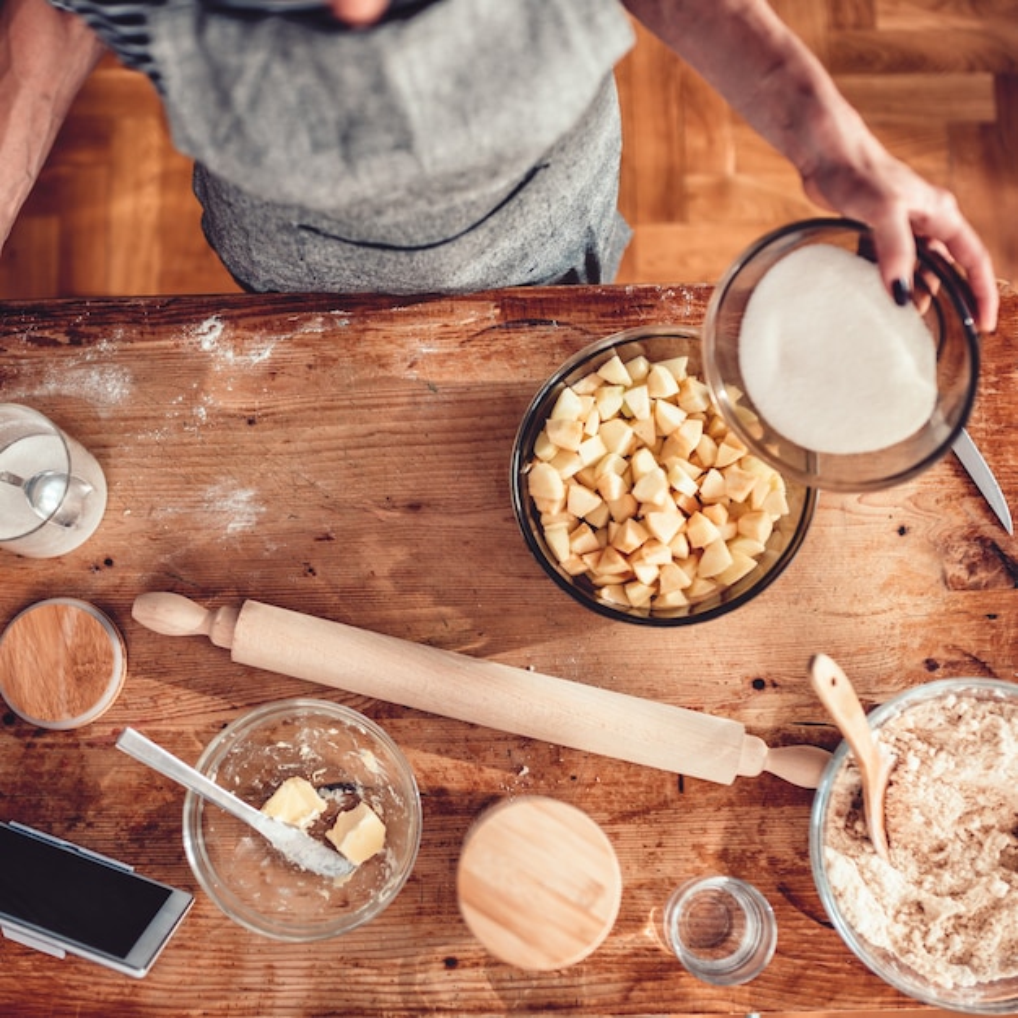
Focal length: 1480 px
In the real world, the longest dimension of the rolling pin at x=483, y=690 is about 44.7 cm.
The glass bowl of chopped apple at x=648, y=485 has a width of 18.7 cm.
